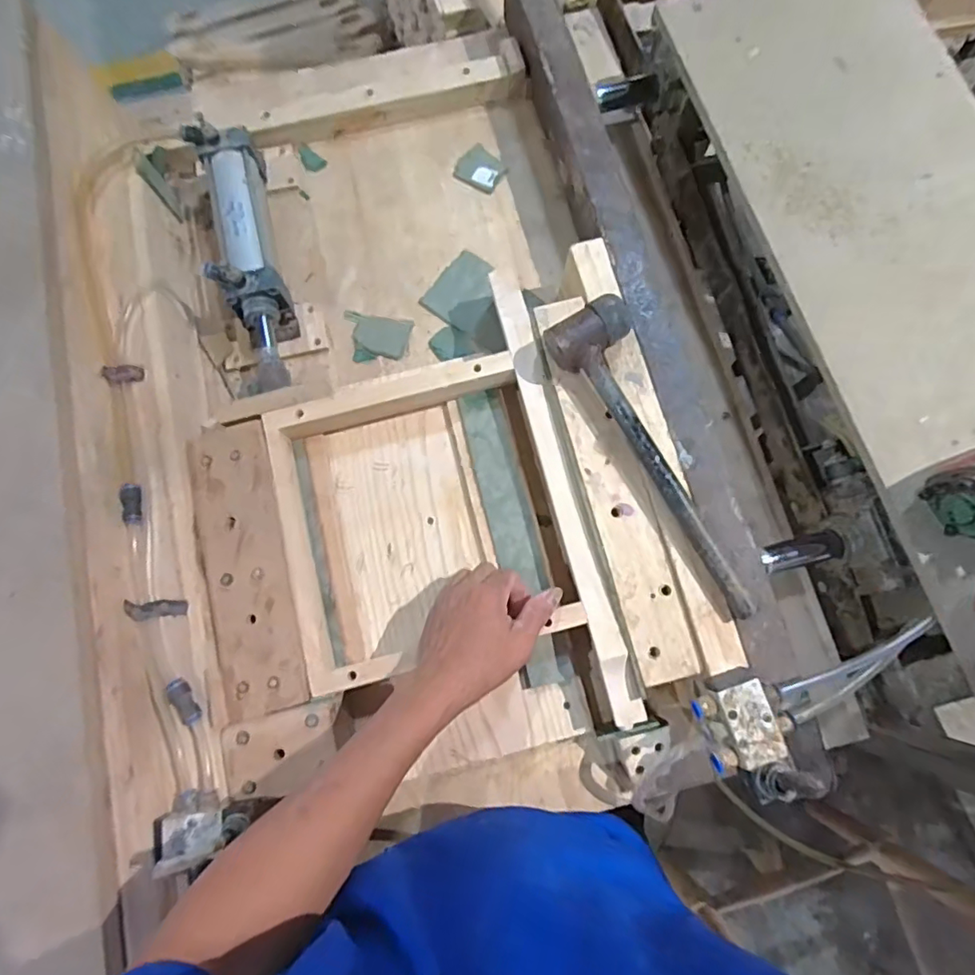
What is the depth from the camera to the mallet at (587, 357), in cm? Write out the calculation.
Opposite edges: (599, 295), (738, 619)
Physical size parallel to the image plane ≈ 34.0 cm
Size in pixels = √((738 − 599)² + (619 − 295)²) = 353 px
Focal length ≈ 550 px
Distance = focal length × physical size ÷ size in pixels = 550 × 34.0 ÷ 353 = 53.0 cm
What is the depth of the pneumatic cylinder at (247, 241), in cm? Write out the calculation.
Opposite edges: (211, 126), (268, 392)
Physical size parallel to the image plane ≈ 31.5 cm
Size in pixels = √((268 − 211)² + (392 − 126)²) = 272 px
Distance = focal length × physical size ÷ size in pixels = 550 × 31.5 ÷ 272 = 63.7 cm
